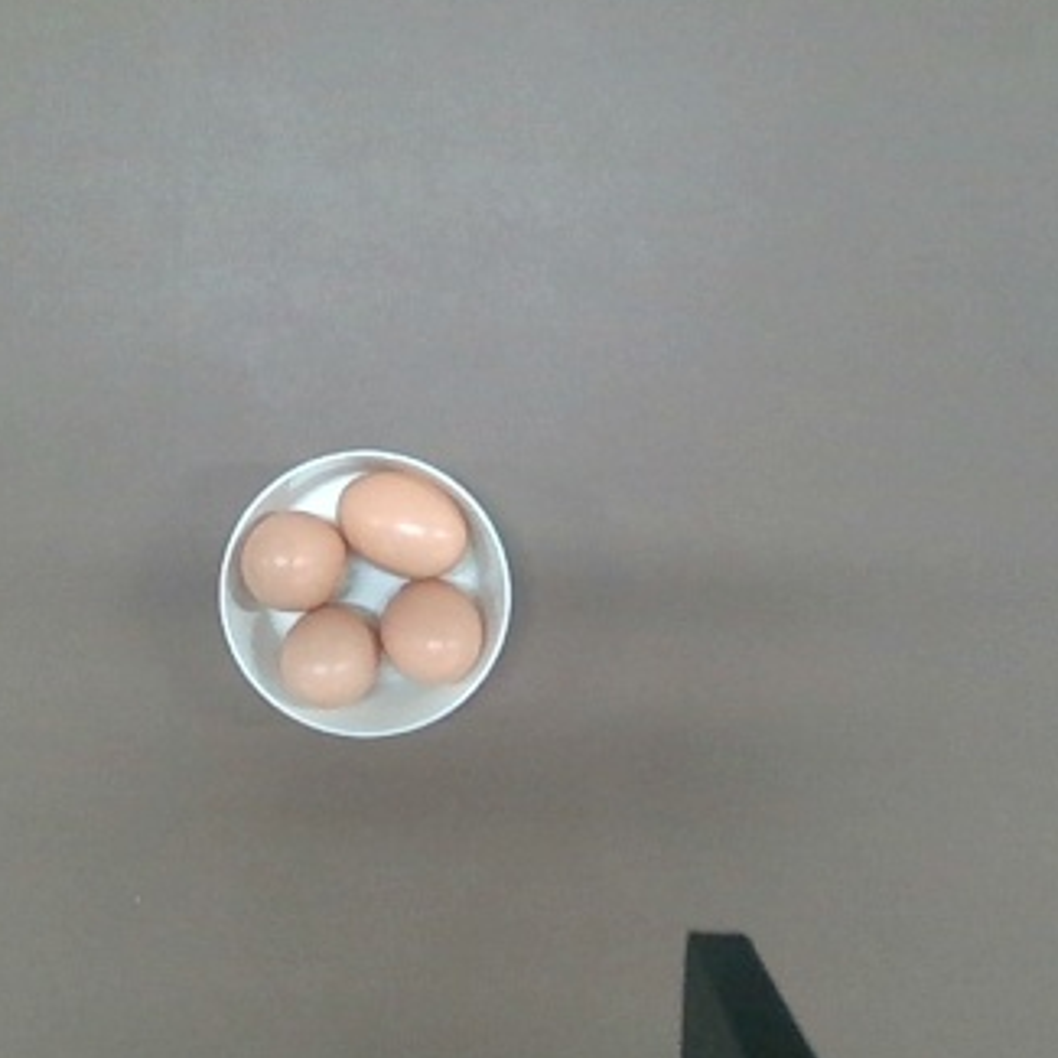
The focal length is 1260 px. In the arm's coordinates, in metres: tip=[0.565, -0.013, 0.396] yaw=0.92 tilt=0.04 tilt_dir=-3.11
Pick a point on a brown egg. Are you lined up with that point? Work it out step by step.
Brown egg: pixel (405, 522)
Going straight down, the gripper lands at: (395, 572)
Gap right in the picture ≈ 0.004 m
Gap up in the picture ≈ 0.022 m
Picture right, in the arm's axes = (cos(yaw), sin(yaw)) = (cos(0.92), sin(0.92)) = (0.606, 0.796)
Picture up, in the arm's axes = (-sin(yaw), cos(yaw)) = (-0.796, 0.606)
Move = gap right × picture right + gap up × picture up = 0.004 × (0.606, 0.796) + 0.022 × (-0.796, 0.606) = (-0.015, 0.017) m
New position = tip + move = (0.565, -0.013) + (-0.015, 0.017) = (0.550, 0.004) m
Distance to move = √((-0.015)² + 0.017²) = 0.023 m
Lined up (within 0.02 m)? 0.023 ≥ 0.02, so no
